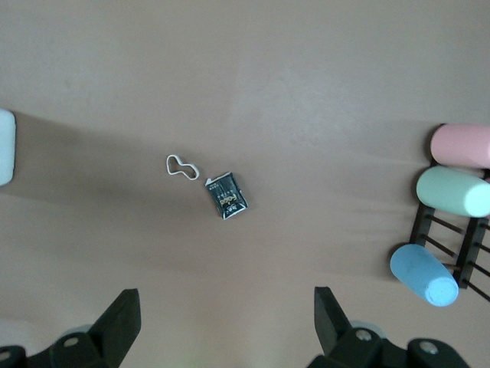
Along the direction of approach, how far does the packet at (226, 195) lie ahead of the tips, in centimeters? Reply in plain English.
Projected onto the approach axis, the distance from the fingertips to the packet at (226, 195) comes to 38.0 centimeters.
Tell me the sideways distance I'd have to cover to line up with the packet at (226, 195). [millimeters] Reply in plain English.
The left/right gap between the gripper fingers and the packet at (226, 195) measures 23 millimeters to the left.
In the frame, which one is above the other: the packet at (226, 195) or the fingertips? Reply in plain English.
In the frame, the packet at (226, 195) is above the fingertips.
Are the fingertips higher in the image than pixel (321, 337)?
Yes.
